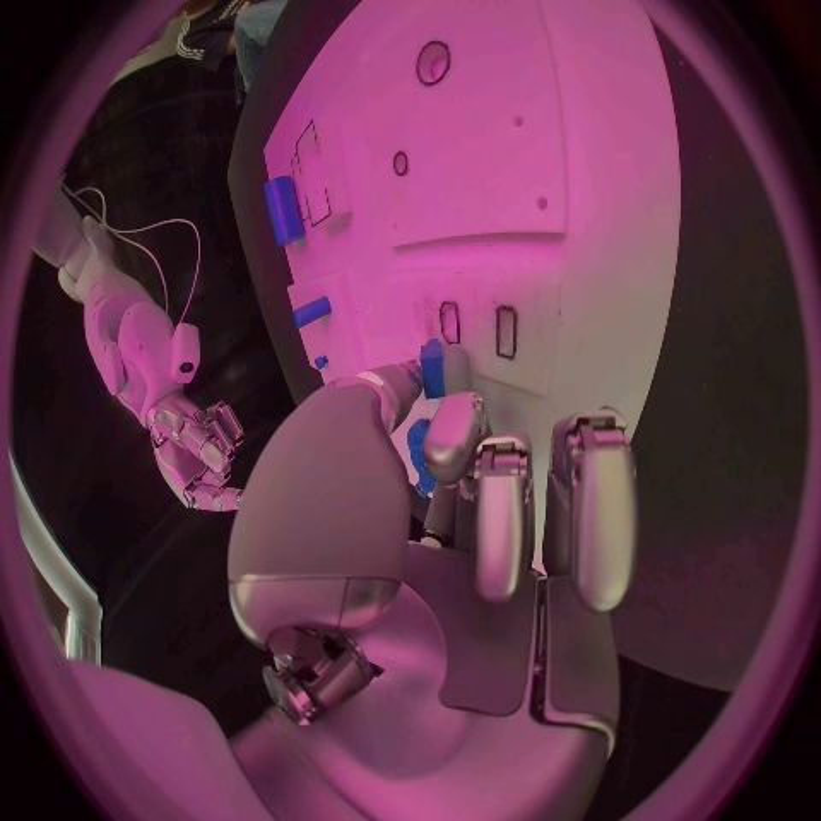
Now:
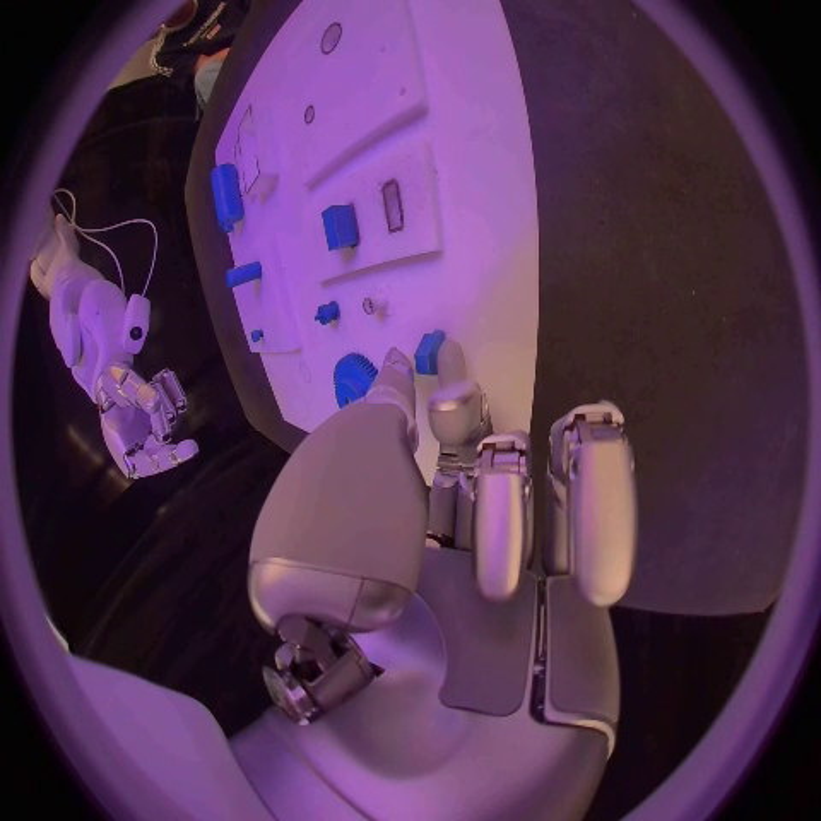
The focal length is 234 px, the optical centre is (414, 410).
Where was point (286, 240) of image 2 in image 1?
[361, 287]
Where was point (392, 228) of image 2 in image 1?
[501, 352]
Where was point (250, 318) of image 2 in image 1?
[311, 339]
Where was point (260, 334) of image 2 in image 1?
[325, 361]
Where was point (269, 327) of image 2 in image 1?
[335, 356]
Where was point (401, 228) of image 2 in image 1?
[511, 357]
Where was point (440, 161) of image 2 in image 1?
[568, 306]
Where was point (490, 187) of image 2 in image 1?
[611, 357]
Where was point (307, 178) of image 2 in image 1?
[395, 242]
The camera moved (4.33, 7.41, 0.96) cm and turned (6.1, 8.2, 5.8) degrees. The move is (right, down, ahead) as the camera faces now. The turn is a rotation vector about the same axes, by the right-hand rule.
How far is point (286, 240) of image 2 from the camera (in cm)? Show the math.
In image 1: (361, 287)
Lens distortion: too large to triangulate
Depth by eye: about 18.9 cm
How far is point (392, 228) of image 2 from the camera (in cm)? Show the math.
In image 1: (501, 352)
Lens distortion: too large to triangulate
Depth by eye: about 12.8 cm
